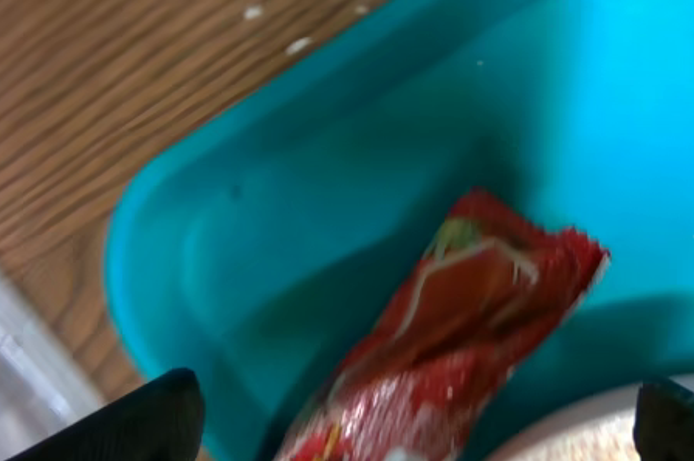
(1) Determine whether the teal tray at [669, 95] is within 4cm of the end-effector fingertips.
1: No
2: Yes
Solution: 1
